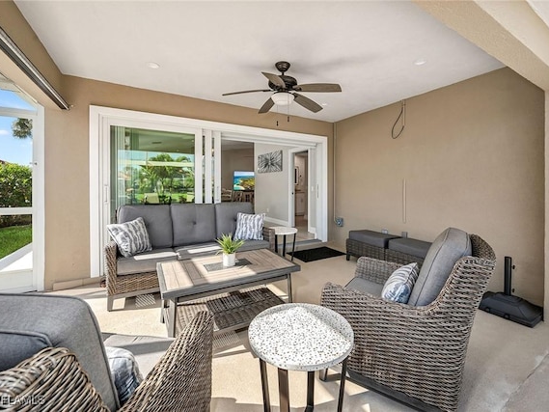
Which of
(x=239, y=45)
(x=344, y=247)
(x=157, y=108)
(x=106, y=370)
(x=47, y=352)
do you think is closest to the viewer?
(x=47, y=352)

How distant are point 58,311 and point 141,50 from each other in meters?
2.90

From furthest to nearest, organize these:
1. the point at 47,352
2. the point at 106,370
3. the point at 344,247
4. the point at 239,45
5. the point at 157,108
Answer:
the point at 344,247 > the point at 157,108 > the point at 239,45 > the point at 106,370 > the point at 47,352

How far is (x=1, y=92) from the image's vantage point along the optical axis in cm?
279

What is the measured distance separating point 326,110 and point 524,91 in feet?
8.66

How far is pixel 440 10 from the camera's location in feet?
4.68

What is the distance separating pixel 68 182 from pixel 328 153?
427 cm

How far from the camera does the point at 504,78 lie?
2.79 meters

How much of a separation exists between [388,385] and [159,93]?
4.21m

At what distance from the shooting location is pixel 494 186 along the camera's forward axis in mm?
2906

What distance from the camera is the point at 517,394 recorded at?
1482 millimetres

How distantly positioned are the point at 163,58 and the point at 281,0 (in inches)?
61.3

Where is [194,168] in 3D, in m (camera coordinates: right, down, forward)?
(-1.25, -0.59, 4.14)

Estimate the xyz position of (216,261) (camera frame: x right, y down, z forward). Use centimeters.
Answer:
(-55, 54, 252)

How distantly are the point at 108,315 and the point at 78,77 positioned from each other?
286cm

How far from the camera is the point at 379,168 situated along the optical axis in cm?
439

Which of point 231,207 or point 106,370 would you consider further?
point 231,207

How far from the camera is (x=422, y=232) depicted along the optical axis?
3.73m

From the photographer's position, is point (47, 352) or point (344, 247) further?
point (344, 247)

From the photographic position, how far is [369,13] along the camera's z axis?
6.51ft

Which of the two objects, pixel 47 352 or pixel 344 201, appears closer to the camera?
pixel 47 352

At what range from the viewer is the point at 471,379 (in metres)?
1.61

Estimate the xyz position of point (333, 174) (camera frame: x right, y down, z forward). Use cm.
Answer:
(126, -68, 542)
